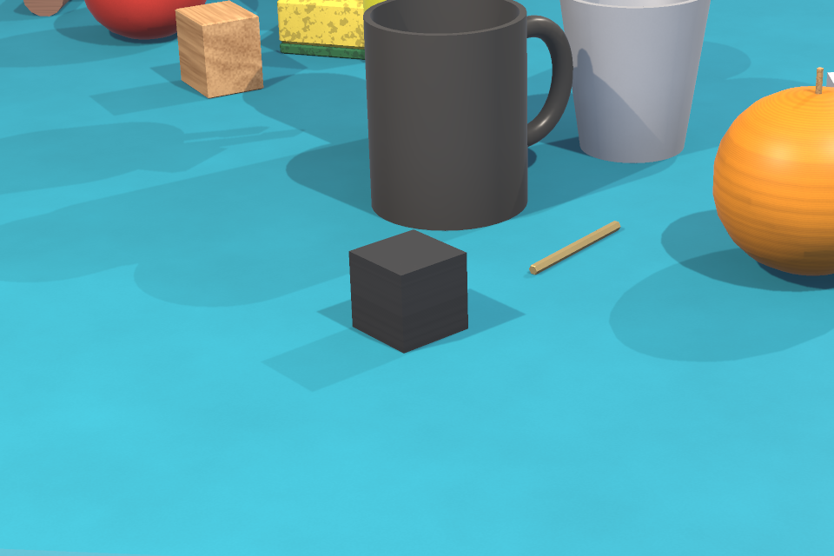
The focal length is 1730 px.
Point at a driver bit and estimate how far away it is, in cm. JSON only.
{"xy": [574, 248], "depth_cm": 72.5}
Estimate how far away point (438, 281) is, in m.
0.645
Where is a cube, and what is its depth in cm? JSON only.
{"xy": [408, 290], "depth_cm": 63.7}
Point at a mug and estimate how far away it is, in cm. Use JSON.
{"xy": [455, 109], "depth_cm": 73.2}
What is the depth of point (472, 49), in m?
0.723
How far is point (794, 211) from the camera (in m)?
0.660
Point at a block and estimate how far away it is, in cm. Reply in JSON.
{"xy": [219, 49], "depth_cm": 92.9}
